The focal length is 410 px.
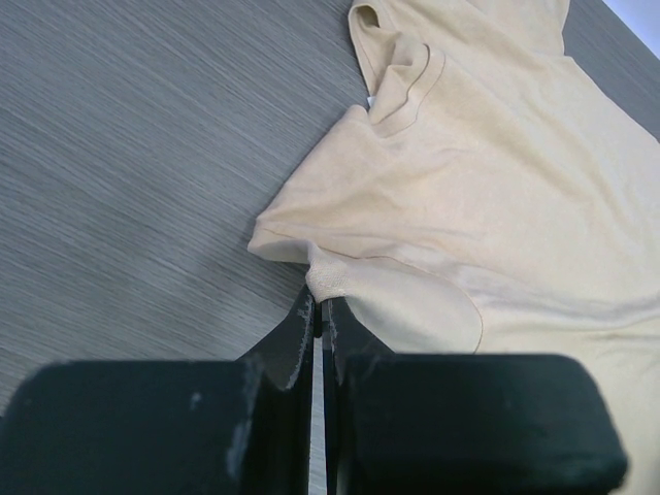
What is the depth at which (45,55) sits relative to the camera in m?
0.263

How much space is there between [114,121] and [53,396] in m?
0.288

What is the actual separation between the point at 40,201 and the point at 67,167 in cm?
2.7

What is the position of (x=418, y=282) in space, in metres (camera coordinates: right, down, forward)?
(0.061, 0.023, 0.284)

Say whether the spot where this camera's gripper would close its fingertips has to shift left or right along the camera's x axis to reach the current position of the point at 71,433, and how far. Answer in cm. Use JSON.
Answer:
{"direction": "left", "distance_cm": 1.6}

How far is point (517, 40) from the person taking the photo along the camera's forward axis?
0.448m

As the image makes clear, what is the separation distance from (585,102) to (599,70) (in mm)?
64

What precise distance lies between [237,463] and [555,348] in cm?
43.0

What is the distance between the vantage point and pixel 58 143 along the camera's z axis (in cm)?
25.7

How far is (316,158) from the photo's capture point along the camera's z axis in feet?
1.038

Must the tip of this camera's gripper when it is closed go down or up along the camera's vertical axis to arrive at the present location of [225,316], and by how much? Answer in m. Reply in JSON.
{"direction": "down", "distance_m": 0.027}

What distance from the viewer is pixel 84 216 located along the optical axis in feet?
0.839

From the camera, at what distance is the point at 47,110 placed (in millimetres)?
258

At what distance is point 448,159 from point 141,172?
264mm

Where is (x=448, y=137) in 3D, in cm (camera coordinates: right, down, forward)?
(11.2, -10.7, 38.6)

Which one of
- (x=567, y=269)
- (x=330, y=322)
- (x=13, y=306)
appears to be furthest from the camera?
(x=567, y=269)

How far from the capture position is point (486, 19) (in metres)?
0.437

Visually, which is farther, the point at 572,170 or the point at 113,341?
the point at 572,170

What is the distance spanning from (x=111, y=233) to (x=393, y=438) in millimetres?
273

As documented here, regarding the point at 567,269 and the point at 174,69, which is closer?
the point at 174,69

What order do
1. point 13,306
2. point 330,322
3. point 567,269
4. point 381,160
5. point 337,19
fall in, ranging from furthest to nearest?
point 567,269 > point 337,19 > point 381,160 > point 13,306 > point 330,322

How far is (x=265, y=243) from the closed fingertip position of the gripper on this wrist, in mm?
140

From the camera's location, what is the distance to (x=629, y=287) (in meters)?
0.454

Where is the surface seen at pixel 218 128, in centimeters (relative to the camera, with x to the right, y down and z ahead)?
(-8.4, -9.0, 30.0)

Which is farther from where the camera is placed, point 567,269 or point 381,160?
point 567,269

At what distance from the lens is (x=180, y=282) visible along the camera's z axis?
0.272m

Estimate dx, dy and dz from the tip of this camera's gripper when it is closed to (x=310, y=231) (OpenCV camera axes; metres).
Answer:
(-0.012, -0.032, 0.156)
